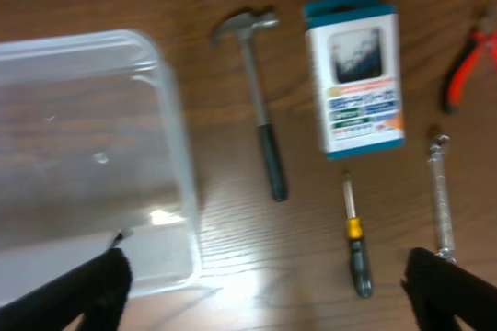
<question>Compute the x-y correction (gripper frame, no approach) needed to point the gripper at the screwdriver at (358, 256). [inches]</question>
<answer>4.0 in right; 6.1 in down</answer>
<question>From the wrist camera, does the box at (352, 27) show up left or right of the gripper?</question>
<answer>right</answer>
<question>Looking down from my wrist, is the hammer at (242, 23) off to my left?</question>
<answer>yep</answer>
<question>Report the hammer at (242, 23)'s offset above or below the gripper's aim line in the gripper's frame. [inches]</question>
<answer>3.0 in up</answer>
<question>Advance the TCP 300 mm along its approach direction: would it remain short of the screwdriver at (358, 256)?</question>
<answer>nope</answer>
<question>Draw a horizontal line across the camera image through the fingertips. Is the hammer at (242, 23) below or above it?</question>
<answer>above</answer>
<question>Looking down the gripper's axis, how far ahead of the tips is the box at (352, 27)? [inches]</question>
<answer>approximately 8.7 in</answer>
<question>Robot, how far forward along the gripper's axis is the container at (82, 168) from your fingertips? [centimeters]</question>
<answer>approximately 19.4 cm</answer>
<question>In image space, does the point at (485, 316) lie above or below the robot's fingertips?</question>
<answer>below</answer>
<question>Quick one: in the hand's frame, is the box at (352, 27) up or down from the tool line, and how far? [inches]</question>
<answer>2.8 in up</answer>
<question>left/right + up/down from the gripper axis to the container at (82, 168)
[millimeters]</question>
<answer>183 mm left; 56 mm down</answer>
